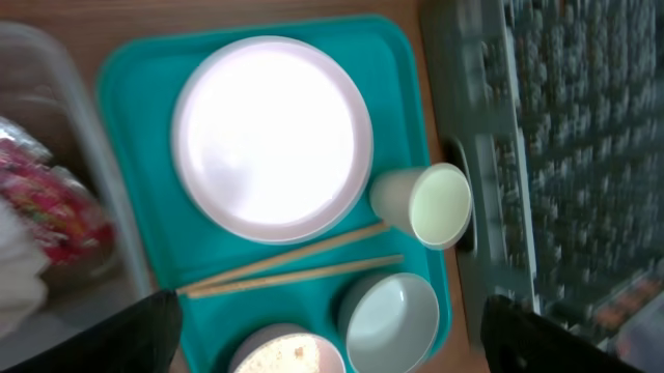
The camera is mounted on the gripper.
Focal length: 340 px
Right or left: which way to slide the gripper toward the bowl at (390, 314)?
Right, that's it.
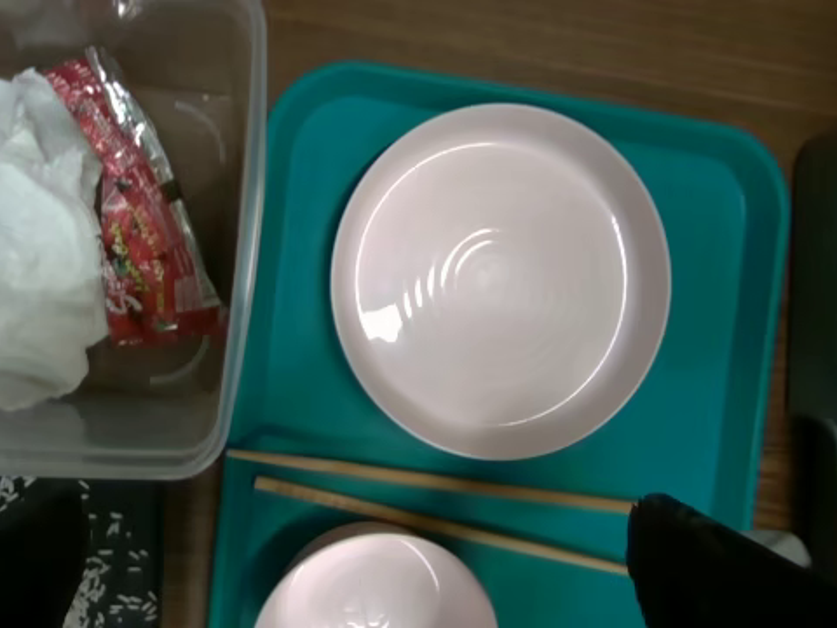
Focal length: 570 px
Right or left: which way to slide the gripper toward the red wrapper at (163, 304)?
Left, that's it.
